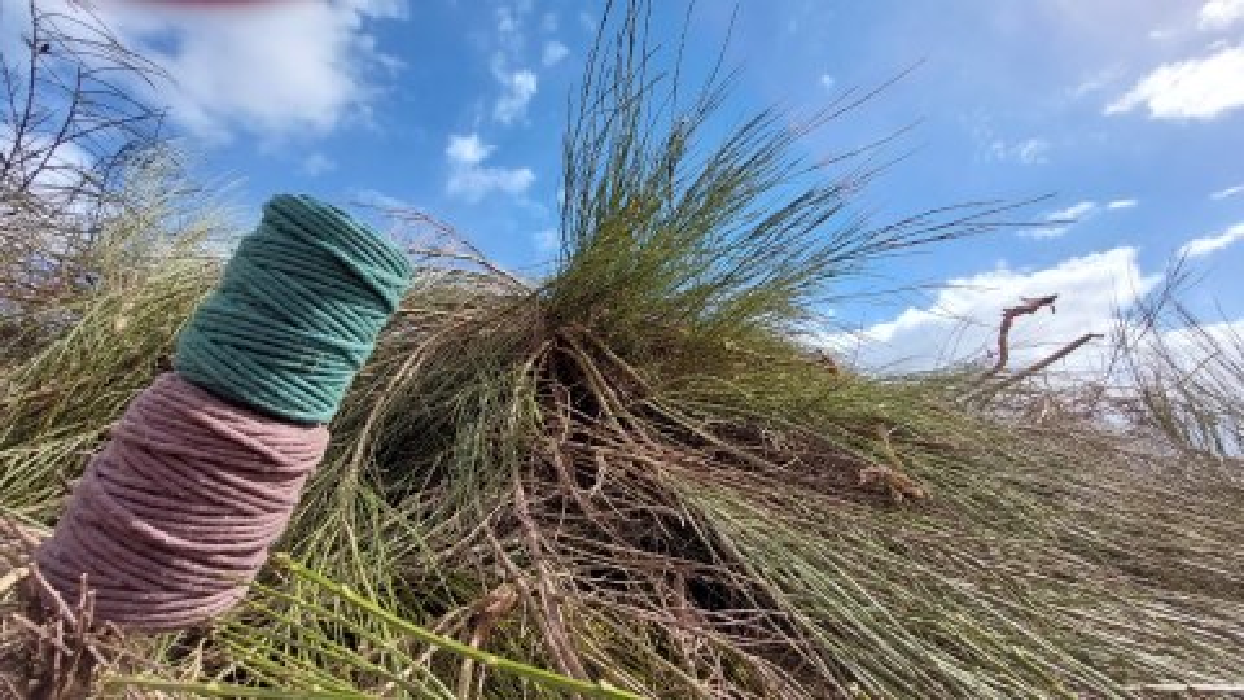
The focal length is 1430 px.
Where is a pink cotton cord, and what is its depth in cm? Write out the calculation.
Location: (180, 509)
Edge pixels: (66, 597), (281, 421)
Size in the image = sqrt((281 - 66)^2 + (597 - 421)^2) = 278 px
True size: about 12.8 cm
Depth = focal length * true size / size in the image = 1430 * 12.8 / 278 = 65.8 cm
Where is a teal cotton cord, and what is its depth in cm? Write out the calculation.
Location: (294, 312)
Edge pixels: (221, 397), (366, 226)
Size in the image = sqrt((366 - 221)^2 + (397 - 226)^2) = 224 px
True size: about 10.6 cm
Depth = focal length * true size / size in the image = 1430 * 10.6 / 224 = 67.7 cm
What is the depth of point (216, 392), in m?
0.674
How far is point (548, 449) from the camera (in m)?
0.964
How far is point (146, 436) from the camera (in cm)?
66.3
